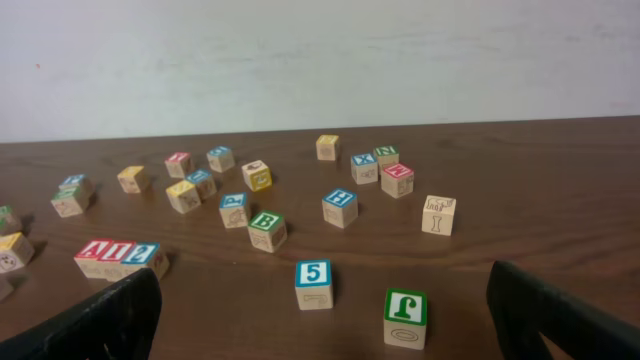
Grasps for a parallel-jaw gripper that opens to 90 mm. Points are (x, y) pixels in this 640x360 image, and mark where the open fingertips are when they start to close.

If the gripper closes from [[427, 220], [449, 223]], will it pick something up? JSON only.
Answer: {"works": false, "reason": "too_narrow"}

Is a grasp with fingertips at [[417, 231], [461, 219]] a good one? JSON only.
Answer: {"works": true}

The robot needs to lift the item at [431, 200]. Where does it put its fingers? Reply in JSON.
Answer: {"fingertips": [[413, 217], [463, 226]]}

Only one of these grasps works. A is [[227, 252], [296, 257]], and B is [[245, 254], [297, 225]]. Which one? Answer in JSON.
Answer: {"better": "B", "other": "slips"}

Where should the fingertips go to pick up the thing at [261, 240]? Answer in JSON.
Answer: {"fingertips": [[238, 234], [303, 239]]}

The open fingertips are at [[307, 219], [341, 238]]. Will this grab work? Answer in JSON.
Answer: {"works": false, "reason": "misses"}

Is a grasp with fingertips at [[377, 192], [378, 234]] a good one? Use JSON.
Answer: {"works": false, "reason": "misses"}

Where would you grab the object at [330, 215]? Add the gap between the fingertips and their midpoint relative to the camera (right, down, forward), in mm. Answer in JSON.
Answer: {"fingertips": [[312, 224], [367, 205]], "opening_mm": 71, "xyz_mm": [28, 42, 381]}

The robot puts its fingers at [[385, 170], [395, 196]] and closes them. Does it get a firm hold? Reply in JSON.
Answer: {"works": false, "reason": "blocked"}

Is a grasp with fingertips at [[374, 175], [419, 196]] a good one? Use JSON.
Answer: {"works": false, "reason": "blocked"}

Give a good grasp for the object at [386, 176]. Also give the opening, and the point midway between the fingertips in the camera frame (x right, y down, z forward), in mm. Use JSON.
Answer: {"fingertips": [[369, 186], [424, 182]], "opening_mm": 70, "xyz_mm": [103, 8, 420]}

